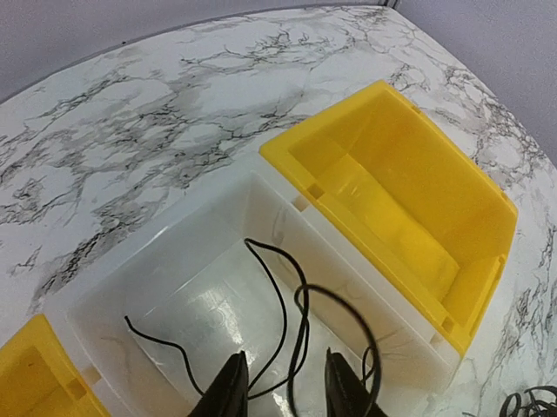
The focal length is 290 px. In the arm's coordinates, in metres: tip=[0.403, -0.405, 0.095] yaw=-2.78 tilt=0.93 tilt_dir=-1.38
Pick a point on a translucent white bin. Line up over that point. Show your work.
Translucent white bin: pixel (157, 269)
Where the gripper would land: (258, 361)
Error right in the image ≈ -0.055 m
Error up in the image ≈ 0.041 m
Image right, in the arm's axes = (cos(yaw), sin(yaw)) = (cos(-2.78), sin(-2.78)) = (-0.935, -0.354)
Image up, in the arm's axes = (-sin(yaw), cos(yaw)) = (0.354, -0.935)
Move = error right × image right + error up × image up = -0.055 × (-0.935, -0.354) + 0.041 × (0.354, -0.935) = (0.066, -0.019) m
Target = tip + move = (0.403, -0.405) + (0.066, -0.019) = (0.469, -0.424) m
Distance to move = √(0.066² + (-0.019)²) = 0.069 m
Already lined up (within 0.02 m)? 0.069 ≥ 0.02, so no
